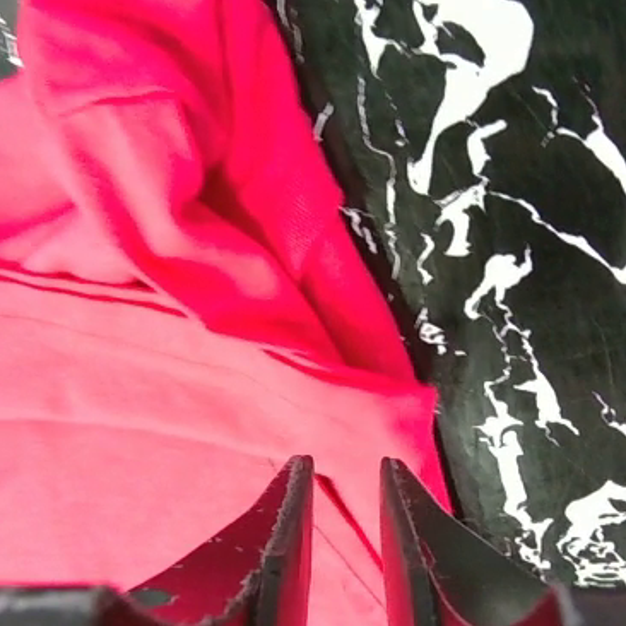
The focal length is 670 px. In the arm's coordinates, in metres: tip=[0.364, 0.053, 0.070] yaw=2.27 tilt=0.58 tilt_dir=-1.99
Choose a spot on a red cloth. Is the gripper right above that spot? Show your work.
Red cloth: pixel (93, 301)
Where the gripper would land: (386, 406)
Gap right in the image ≈ -0.089 m
Gap up in the image ≈ 0.024 m
Image right, in the arm's axes = (cos(yaw), sin(yaw)) = (cos(2.27), sin(2.27)) = (-0.644, 0.765)
Image up, in the arm's axes = (-sin(yaw), cos(yaw)) = (-0.765, -0.644)
Move = gap right × image right + gap up × image up = -0.089 × (-0.644, 0.765) + 0.024 × (-0.765, -0.644) = (0.039, -0.084) m
Target = tip + move = (0.364, 0.053) + (0.039, -0.084) = (0.403, -0.031) m
Distance to move = √(0.039² + (-0.084)²) = 0.093 m
Lined up (within 0.02 m)? 0.093 ≥ 0.02, so no
